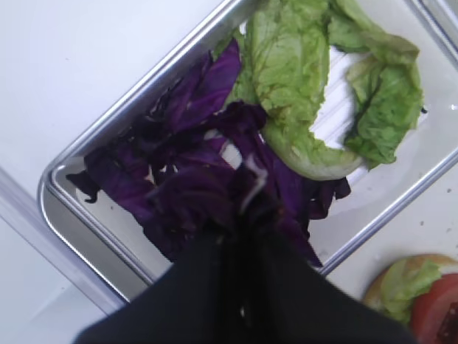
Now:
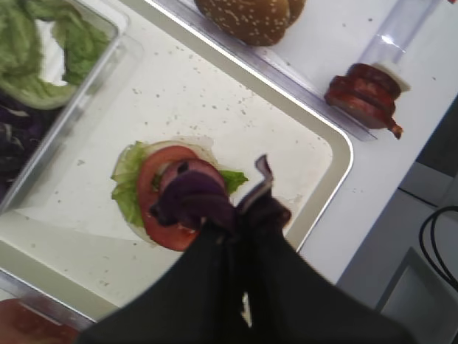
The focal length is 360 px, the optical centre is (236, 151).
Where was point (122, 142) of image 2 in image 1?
[382, 239]
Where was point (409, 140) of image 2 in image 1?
out of view
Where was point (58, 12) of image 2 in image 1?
[393, 56]
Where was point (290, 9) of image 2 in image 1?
out of view
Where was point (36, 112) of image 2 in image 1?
[297, 179]
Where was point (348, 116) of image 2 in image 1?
out of view
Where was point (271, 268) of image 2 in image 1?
on the gripper
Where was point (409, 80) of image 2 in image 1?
out of view
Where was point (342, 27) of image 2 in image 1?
out of view
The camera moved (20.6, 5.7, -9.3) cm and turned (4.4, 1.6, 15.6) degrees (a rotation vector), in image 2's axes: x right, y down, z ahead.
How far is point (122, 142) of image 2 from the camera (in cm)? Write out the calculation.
Match in image 1: (382, 239)
Lens distortion: small
With the camera's turn undone = (382, 239) rotated by (-4.4, -1.6, -15.6) degrees = (395, 225)
Parallax in x = 395 - 122 = 273 px
Pixels from centre = 395 - 236 = 159 px
Depth = (focal length * move right - pixels from centre * move ahead) / parallax = (360 * 20.6 - 159 * (-9.3)) / 273 = (7416 - (-1478.7)) / 273 = 8894.7 / 273 = 32.6 cm
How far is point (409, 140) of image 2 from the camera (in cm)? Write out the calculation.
Match in image 1: out of view, so can't triangulate
Depth by eye ~ 36.2 cm
